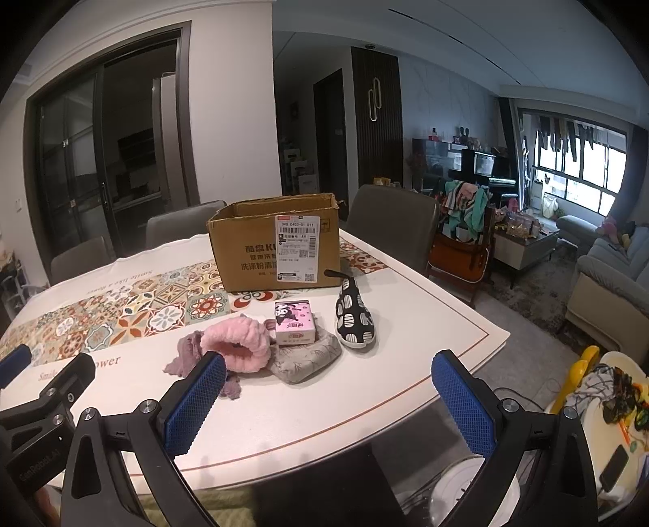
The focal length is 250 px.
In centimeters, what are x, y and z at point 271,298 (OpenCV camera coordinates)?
(-10.4, 3.4, 45.2)

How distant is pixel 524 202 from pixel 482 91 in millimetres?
2200

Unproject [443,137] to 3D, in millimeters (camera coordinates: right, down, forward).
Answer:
(1667, -2047, 2895)

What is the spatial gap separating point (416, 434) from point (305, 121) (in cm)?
422.5

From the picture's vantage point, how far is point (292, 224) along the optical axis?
0.405 metres

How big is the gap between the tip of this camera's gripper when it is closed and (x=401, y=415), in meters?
0.169

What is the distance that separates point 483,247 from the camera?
1.349m

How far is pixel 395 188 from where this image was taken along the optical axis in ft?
2.254

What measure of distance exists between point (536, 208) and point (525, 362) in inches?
177.17

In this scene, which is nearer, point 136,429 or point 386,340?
point 136,429

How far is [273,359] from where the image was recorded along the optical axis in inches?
11.65

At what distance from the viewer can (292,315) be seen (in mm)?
339

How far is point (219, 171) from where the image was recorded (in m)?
1.453

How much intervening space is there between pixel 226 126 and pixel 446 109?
3.140 metres

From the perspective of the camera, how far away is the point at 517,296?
5.092 ft

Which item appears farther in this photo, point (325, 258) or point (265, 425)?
point (325, 258)

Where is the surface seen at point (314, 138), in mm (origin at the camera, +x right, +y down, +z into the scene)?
(-207, -2196, 3440)

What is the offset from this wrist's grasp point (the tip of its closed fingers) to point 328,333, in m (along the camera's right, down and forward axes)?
(0.000, 0.038, 0.216)

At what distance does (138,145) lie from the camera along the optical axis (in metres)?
2.467

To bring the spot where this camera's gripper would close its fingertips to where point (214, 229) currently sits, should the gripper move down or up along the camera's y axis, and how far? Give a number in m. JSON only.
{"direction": "up", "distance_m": 0.125}

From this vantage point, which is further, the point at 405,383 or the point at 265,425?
the point at 405,383

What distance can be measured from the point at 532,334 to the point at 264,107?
233.4cm

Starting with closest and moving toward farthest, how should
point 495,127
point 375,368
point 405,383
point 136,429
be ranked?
point 136,429 < point 405,383 < point 375,368 < point 495,127

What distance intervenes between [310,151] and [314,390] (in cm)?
403.4

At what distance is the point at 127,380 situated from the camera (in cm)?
26.3

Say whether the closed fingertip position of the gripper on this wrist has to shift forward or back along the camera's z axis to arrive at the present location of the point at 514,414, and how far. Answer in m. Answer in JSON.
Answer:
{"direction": "back", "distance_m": 0.074}

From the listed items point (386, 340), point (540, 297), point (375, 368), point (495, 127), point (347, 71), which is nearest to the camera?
point (375, 368)
